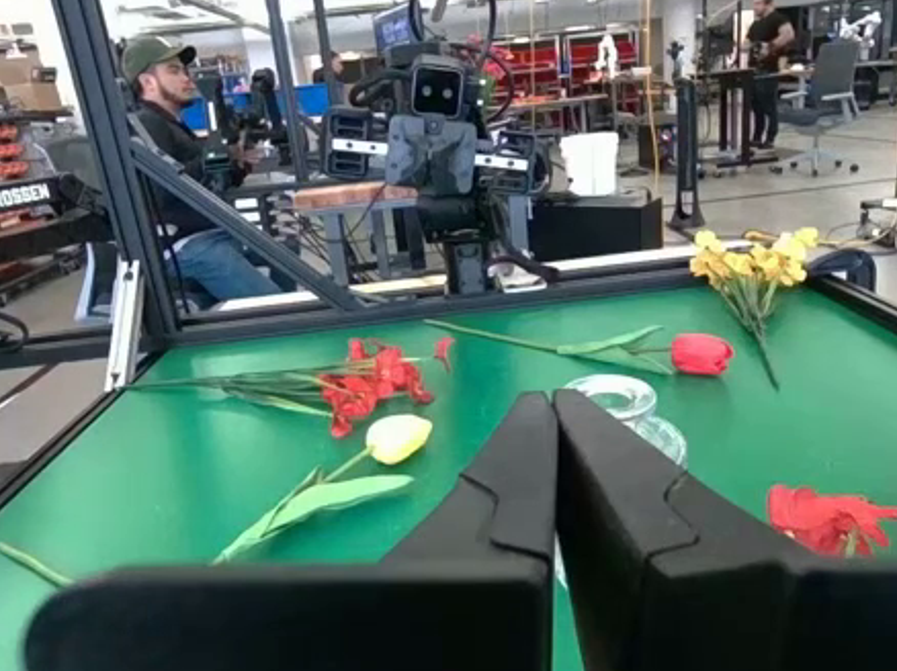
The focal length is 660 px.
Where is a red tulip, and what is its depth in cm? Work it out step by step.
Pixel: (701, 350)
Edges: (672, 354), (732, 354)
Size in pixels = 732 − 672 = 60 px
Actual size ≈ 4.7 cm
Depth = focal length × actual size / size in pixels = 660 × 4.7 / 60 = 51.7 cm
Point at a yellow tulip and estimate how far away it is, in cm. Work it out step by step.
Pixel: (400, 432)
Edges: (365, 439), (426, 439)
Size in pixels = 426 − 365 = 61 px
Actual size ≈ 4.4 cm
Depth = focal length × actual size / size in pixels = 660 × 4.4 / 61 = 47.6 cm
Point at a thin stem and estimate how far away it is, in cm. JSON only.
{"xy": [9, 551], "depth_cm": 41.5}
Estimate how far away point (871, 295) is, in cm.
64.3
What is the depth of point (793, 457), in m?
0.424
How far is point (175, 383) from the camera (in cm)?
65.4
